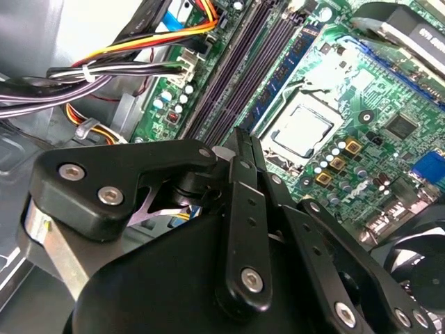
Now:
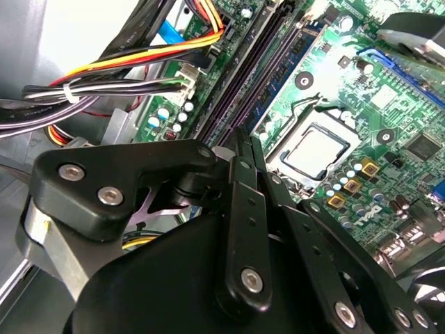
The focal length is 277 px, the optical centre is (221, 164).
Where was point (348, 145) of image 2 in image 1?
[332, 124]
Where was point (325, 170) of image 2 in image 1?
[313, 149]
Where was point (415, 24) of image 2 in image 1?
[377, 10]
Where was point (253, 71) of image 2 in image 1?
[245, 57]
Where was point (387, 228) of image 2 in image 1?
[372, 205]
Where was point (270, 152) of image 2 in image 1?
[261, 132]
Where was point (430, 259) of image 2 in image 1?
[406, 227]
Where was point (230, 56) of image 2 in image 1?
[225, 45]
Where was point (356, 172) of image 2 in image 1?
[341, 150]
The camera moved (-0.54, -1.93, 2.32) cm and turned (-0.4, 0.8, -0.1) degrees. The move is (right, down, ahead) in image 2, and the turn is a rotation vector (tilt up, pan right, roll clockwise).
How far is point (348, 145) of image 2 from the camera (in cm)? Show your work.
Same point in image 1: (332, 124)
Lens distortion: small
With the camera's turn undone = (332, 124) rotated by (0.4, -0.8, 0.1) degrees = (328, 122)
Shift in y = 122 - 145 = -23 px
Pixels from centre = 122 - 164 = -42 px
Depth = (focal length * move down - pixels from centre * move ahead) / shift = (277 * (-1.93) - (-42) * 2.32) / (-23) = (-534.61 - (-97.44)) / (-23) = -437.17 / (-23) = 19.0 cm
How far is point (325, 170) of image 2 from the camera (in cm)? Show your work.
Same point in image 1: (313, 149)
Lens distortion: small
With the camera's turn undone = (313, 149) rotated by (0.4, -0.8, 0.1) degrees = (309, 147)
Shift in y = 147 - 170 = -23 px
Pixels from centre = 147 - 164 = -17 px
Depth = (focal length * move down - pixels from centre * move ahead) / shift = (277 * (-1.93) - (-17) * 2.32) / (-23) = (-534.61 - (-39.44)) / (-23) = -495.17 / (-23) = 21.5 cm
